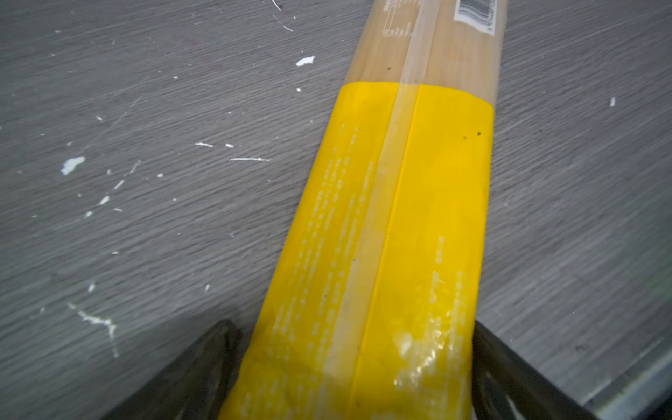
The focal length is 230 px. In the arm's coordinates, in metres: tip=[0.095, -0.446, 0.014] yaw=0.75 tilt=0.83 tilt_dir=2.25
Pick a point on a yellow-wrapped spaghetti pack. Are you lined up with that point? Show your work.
Yellow-wrapped spaghetti pack: pixel (360, 349)
Going straight down, the gripper lands at: (342, 336)
Gap right in the picture: about 0.005 m
Gap up in the picture: about -0.002 m
Picture right, in the arm's axes = (cos(yaw), sin(yaw)) = (cos(0.75), sin(0.75)) = (0.732, 0.682)
Picture up, in the arm's axes = (-sin(yaw), cos(yaw)) = (-0.682, 0.732)
Move = gap right * picture right + gap up * picture up = 0.005 * (0.732, 0.682) + (-0.002) * (-0.682, 0.732) = (0.005, 0.002) m
Goal = tip + move = (0.095, -0.446) + (0.005, 0.002) = (0.100, -0.444) m
Length of the move = sqrt(0.005^2 + 0.002^2) = 0.005 m
Lined up (within 0.02 m)? 0.005 < 0.02, so yes
